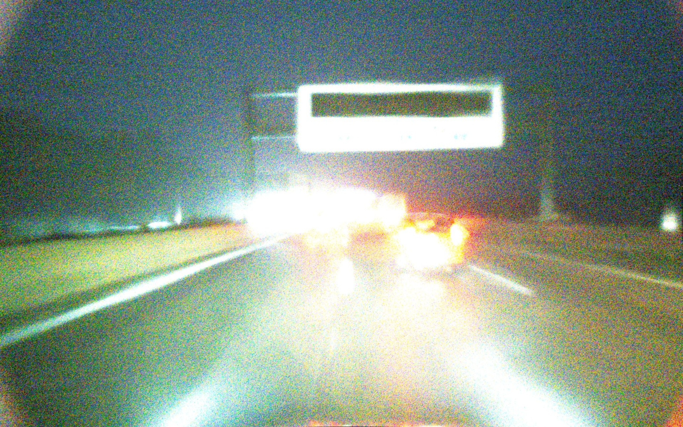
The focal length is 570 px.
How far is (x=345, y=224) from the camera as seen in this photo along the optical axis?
34785 millimetres

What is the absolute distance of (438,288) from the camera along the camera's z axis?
12.3 meters

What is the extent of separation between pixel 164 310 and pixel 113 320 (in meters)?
0.94

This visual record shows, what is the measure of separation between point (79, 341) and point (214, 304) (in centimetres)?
292

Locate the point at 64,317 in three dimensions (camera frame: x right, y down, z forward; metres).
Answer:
(-4.01, 1.46, 8.15)

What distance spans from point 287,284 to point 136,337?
5.26 metres

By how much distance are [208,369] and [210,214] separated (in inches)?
762

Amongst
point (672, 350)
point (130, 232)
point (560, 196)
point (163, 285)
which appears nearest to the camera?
point (672, 350)

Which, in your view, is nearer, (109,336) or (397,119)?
(109,336)

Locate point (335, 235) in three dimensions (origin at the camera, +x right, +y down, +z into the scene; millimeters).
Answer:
(-689, 1449, 34767)

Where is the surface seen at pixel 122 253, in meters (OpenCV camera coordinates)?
(-5.14, 0.95, 13.16)

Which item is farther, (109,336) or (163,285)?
(163,285)

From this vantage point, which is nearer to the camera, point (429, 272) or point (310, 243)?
point (429, 272)

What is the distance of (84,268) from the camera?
11232 mm

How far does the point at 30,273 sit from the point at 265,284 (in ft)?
14.4

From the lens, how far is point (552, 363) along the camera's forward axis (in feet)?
19.6

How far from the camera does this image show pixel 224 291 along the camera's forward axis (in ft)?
35.3

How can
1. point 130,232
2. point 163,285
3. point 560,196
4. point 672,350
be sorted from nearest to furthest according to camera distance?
point 672,350 < point 163,285 < point 130,232 < point 560,196

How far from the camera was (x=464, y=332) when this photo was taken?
7363 mm

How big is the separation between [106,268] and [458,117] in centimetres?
2804

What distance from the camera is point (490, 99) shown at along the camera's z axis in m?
36.5

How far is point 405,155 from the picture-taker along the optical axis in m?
36.5

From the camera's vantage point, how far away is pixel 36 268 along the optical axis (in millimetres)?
9581
